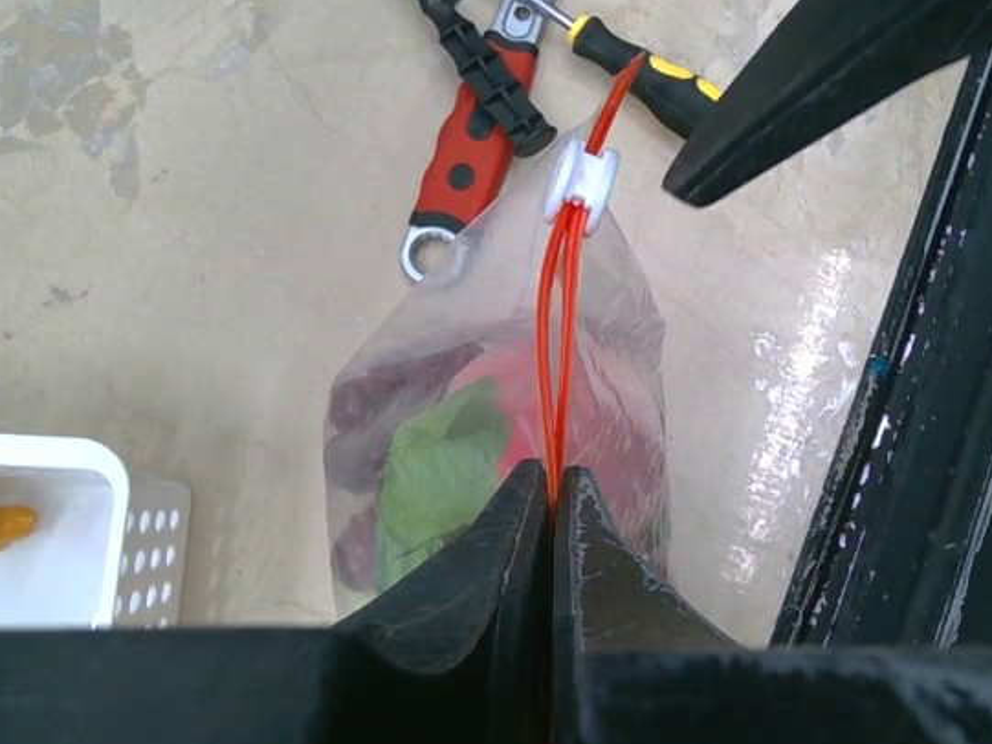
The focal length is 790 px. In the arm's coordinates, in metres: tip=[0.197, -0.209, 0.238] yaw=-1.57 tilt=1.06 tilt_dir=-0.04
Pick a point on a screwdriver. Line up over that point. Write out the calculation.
Screwdriver: at (675, 94)
Going straight down, the gripper lands at: (546, 507)
Error right in the image ≈ 0.060 m
Error up in the image ≈ 0.199 m
Image right, in the arm's axes = (cos(yaw), sin(yaw)) = (cos(-1.57), sin(-1.57)) = (0.001, -1.000)
Image up, in the arm's axes = (-sin(yaw), cos(yaw)) = (1.000, 0.001)
Move = error right × image right + error up × image up = 0.060 × (0.001, -1.000) + 0.199 × (1.000, 0.001) = (0.199, -0.060) m
Goal = tip + move = (0.197, -0.209) + (0.199, -0.060) = (0.396, -0.269) m
Length of the move = √(0.199² + (-0.060)²) = 0.208 m
Lined up already (within 0.02 m)? 0.208 ≥ 0.02, so no
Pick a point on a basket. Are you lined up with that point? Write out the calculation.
Basket: at (87, 534)
Going straight down, the gripper lands at: (546, 507)
Error right in the image ≈ -0.202 m
Error up in the image ≈ -0.013 m
Image right, in the arm's axes = (cos(yaw), sin(yaw)) = (cos(-1.57), sin(-1.57)) = (0.001, -1.000)
Image up, in the arm's axes = (-sin(yaw), cos(yaw)) = (1.000, 0.001)
Move = error right × image right + error up × image up = -0.202 × (0.001, -1.000) + (-0.013) × (1.000, 0.001) = (-0.013, 0.202) m
Goal = tip + move = (0.197, -0.209) + (-0.013, 0.202) = (0.184, -0.007) m
Length of the move = √((-0.013)² + 0.202²) = 0.202 m
Lined up (within 0.02 m)? 0.202 ≥ 0.02, so no
